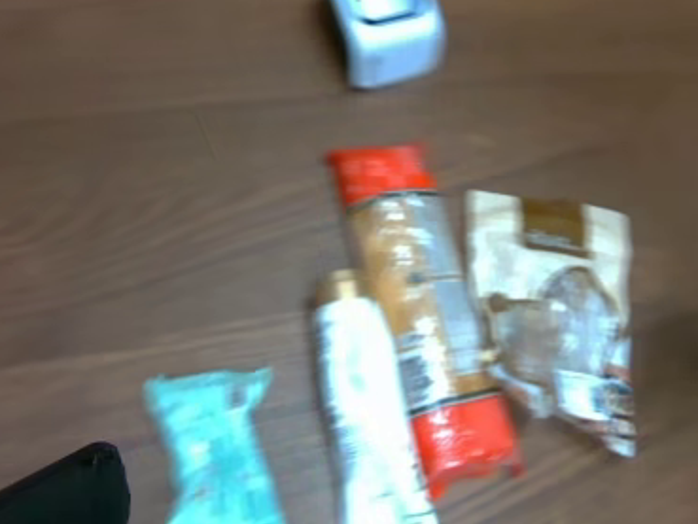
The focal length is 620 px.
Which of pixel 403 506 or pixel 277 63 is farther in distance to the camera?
pixel 277 63

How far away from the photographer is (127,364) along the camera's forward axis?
492mm

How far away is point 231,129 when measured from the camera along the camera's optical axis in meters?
0.580

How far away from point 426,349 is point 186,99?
0.318m

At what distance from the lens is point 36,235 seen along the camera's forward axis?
52.3cm

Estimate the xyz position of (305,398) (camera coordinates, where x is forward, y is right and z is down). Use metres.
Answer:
(0.495, -0.032, 0.107)

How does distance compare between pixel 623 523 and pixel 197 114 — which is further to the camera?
pixel 197 114

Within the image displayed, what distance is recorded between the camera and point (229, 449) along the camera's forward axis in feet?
1.450

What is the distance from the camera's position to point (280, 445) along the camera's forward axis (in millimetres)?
480

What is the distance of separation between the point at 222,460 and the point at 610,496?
0.312 m

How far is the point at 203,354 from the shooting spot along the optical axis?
1.642 feet

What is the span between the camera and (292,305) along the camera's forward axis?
0.522 meters

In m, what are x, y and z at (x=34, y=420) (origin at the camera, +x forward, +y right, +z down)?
(0.472, -0.220, 0.113)

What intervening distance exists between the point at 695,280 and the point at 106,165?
0.556m

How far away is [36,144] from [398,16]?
33.1 cm

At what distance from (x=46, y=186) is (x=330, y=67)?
274 mm

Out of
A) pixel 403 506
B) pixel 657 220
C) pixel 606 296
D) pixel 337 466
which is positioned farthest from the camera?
pixel 657 220

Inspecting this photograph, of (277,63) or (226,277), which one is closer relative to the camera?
(226,277)

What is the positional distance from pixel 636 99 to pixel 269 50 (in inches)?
15.74

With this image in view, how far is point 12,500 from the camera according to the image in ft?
0.259

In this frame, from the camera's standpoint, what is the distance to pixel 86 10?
611mm

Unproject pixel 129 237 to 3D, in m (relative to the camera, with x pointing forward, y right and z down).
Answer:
(0.531, -0.175, -0.020)

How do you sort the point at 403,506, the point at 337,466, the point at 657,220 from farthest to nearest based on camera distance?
the point at 657,220 > the point at 337,466 > the point at 403,506
